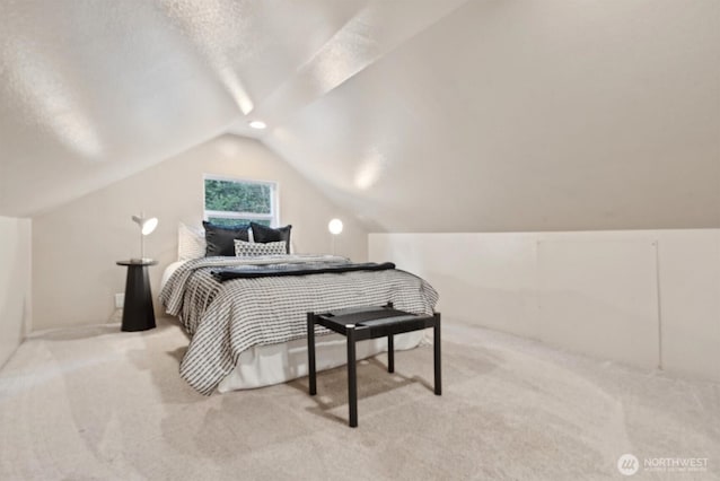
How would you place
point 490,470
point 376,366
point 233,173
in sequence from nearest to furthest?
point 490,470 → point 376,366 → point 233,173

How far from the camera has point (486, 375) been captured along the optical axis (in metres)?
2.10

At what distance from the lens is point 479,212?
310 centimetres

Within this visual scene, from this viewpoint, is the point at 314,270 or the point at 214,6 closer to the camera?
the point at 214,6

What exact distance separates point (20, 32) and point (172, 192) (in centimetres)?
317

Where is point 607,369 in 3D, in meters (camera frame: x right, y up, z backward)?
(1.55, -0.81, -2.22)

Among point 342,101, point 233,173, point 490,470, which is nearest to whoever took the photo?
point 490,470

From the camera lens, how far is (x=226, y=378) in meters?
1.89

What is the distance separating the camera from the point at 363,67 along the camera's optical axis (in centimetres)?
220

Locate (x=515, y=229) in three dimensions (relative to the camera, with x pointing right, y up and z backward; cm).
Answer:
(134, 9, -307)

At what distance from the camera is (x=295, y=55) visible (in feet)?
5.63

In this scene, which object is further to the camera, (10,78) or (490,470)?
(490,470)

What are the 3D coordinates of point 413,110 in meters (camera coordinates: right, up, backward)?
(0.37, 0.91, -2.46)

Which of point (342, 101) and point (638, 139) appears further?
point (342, 101)

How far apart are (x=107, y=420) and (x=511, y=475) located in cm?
169

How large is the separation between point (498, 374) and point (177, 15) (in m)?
2.26

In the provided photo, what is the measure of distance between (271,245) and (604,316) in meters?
2.94

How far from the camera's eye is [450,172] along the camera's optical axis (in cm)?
283

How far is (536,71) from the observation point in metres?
1.82

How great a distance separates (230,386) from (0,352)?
1.51 metres

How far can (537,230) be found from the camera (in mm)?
2908

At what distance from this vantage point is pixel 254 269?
2430 mm

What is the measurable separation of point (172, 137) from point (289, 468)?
2259 millimetres
